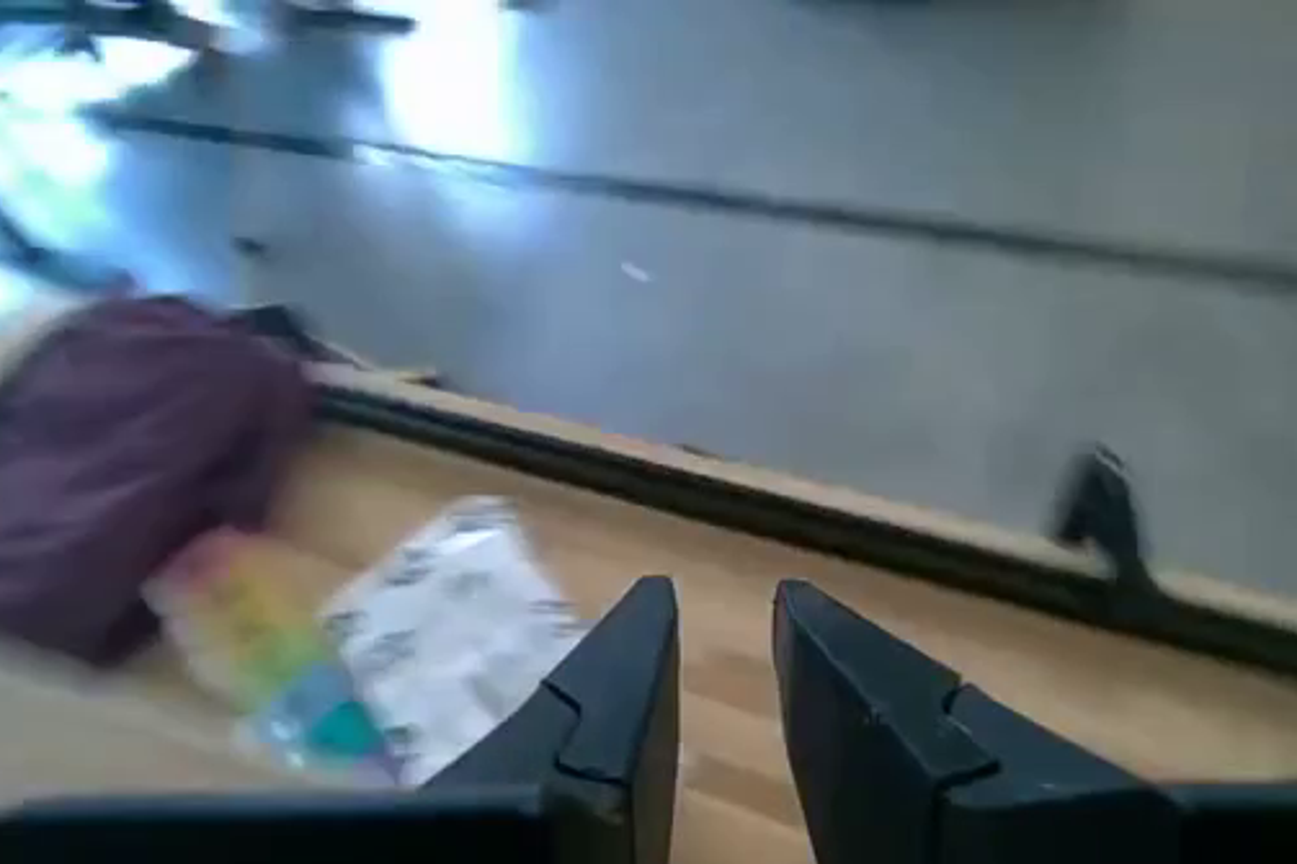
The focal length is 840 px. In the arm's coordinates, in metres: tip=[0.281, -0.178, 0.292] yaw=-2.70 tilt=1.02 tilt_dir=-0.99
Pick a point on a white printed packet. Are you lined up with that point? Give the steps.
White printed packet: pixel (449, 633)
Where the gripper would land, going straight down: below the image
Gap right in the image ≈ -0.173 m
Gap up in the image ≈ 0.129 m
Image right, in the arm's axes = (cos(yaw), sin(yaw)) = (cos(-2.70), sin(-2.70)) = (-0.904, -0.427)
Image up, in the arm's axes = (-sin(yaw), cos(yaw)) = (0.427, -0.904)
Move = gap right * image right + gap up * image up = -0.173 * (-0.904, -0.427) + 0.129 * (0.427, -0.904) = (0.211, -0.043) m
Goal = tip + move = (0.281, -0.178) + (0.211, -0.043) = (0.492, -0.221) m
Length of the move = sqrt(0.211^2 + (-0.043)^2) = 0.215 m
Lined up (within 0.02 m)? 0.215 >= 0.02, so no
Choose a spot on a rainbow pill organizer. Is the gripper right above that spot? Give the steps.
Rainbow pill organizer: pixel (279, 656)
Where the gripper would land, going straight down: below the image
Gap right in the image ≈ -0.274 m
Gap up in the image ≈ 0.131 m
Image right, in the arm's axes = (cos(yaw), sin(yaw)) = (cos(-2.70), sin(-2.70)) = (-0.904, -0.427)
Image up, in the arm's axes = (-sin(yaw), cos(yaw)) = (0.427, -0.904)
Move = gap right * image right + gap up * image up = -0.274 * (-0.904, -0.427) + 0.131 * (0.427, -0.904) = (0.304, -0.001) m
Goal = tip + move = (0.281, -0.178) + (0.304, -0.001) = (0.585, -0.179) m
Length of the move = sqrt(0.304^2 + (-0.001)^2) = 0.304 m
Lined up (within 0.02 m)? 0.304 >= 0.02, so no
